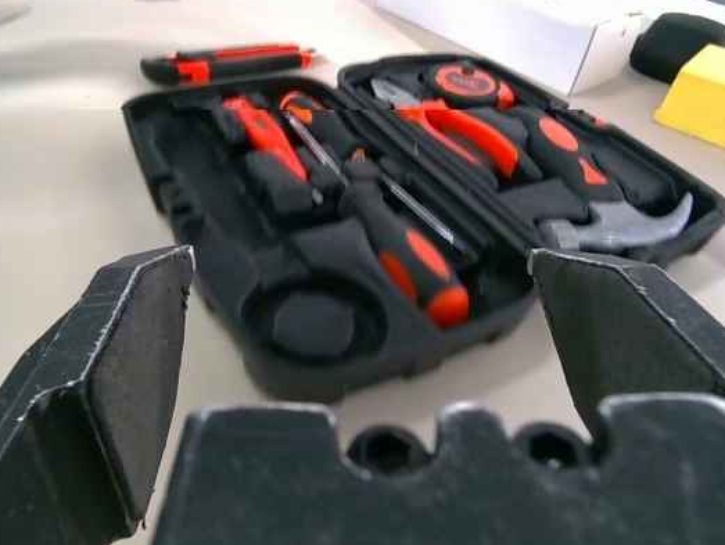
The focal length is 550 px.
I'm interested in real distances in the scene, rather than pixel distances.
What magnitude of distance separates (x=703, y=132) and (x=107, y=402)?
50.3 centimetres

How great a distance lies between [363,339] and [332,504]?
0.179 metres

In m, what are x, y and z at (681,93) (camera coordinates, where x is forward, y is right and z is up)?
(0.447, 0.255, 0.143)

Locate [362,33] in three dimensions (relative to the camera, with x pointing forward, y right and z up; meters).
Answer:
(0.549, 0.001, 0.243)

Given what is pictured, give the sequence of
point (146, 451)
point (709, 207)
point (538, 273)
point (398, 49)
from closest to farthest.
point (146, 451) < point (538, 273) < point (709, 207) < point (398, 49)

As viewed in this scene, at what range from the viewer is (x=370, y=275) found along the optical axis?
9.46 inches

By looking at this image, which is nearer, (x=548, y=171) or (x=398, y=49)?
(x=548, y=171)

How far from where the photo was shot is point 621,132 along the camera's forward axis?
14.44 inches

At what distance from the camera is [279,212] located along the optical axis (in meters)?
0.273

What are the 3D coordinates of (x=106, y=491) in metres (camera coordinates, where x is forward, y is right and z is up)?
(0.064, -0.030, -0.026)

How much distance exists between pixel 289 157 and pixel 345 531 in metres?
0.277

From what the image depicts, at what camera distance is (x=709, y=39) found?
0.517 meters

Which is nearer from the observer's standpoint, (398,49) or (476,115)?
(476,115)

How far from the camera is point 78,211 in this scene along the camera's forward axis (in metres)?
0.282

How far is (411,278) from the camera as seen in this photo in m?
0.245

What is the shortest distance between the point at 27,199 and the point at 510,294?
9.95 inches

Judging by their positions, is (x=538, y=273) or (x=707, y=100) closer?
(x=538, y=273)

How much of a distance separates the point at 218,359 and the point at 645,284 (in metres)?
0.183

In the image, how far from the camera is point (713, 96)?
1.423 ft

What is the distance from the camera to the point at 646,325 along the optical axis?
0.233ft

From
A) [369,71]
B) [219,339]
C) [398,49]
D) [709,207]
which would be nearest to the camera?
[219,339]

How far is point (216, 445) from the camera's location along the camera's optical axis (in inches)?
1.90

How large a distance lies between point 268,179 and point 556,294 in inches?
8.30
